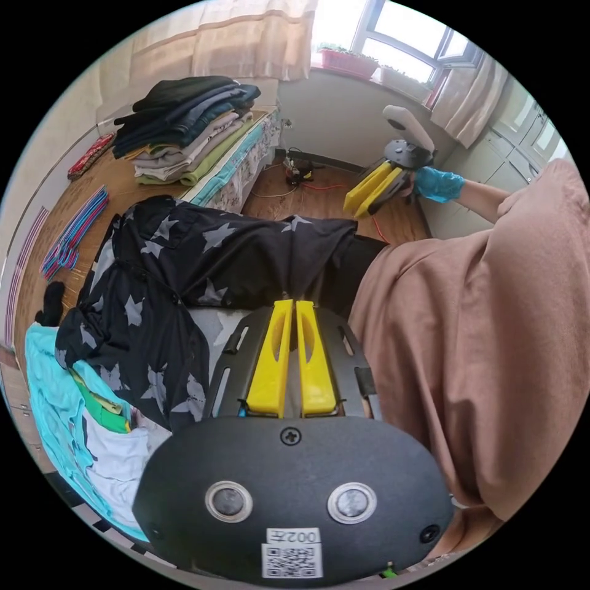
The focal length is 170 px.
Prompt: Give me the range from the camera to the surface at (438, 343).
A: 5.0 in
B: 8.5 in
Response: A

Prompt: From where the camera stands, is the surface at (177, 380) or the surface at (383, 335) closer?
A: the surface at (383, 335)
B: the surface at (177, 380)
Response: A

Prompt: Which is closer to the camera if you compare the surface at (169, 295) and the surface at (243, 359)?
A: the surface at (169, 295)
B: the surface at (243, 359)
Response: B

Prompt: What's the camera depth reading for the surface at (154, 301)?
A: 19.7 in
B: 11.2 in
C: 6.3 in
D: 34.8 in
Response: B

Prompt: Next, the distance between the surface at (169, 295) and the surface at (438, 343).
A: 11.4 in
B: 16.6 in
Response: B

